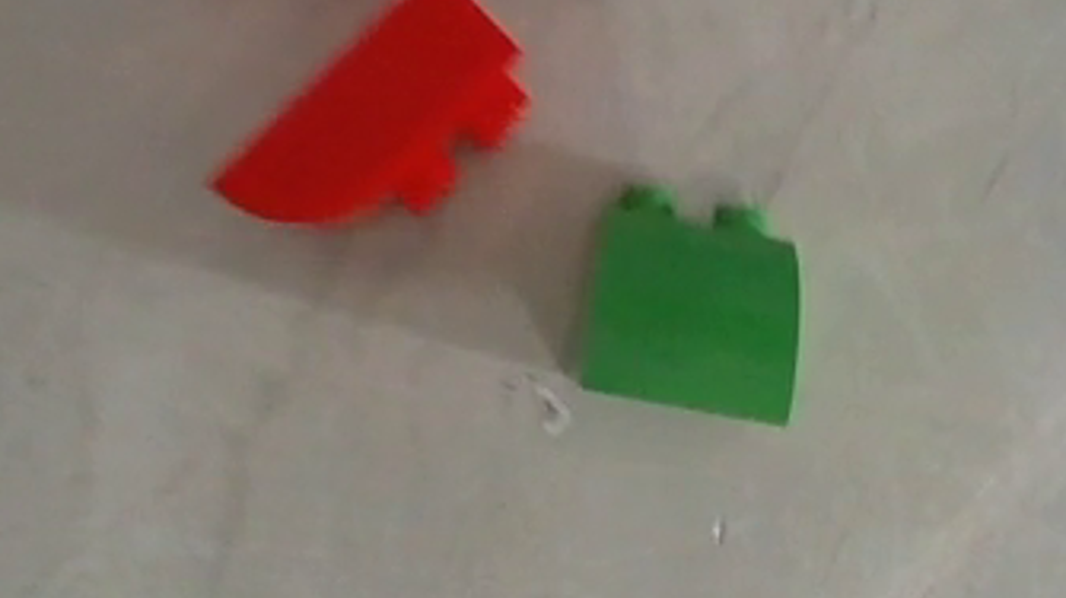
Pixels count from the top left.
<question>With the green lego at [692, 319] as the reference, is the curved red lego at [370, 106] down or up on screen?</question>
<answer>Up.</answer>
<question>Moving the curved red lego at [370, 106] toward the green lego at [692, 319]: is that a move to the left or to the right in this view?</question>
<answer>Right.</answer>
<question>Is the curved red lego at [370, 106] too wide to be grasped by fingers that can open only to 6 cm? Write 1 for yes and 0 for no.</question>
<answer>0</answer>
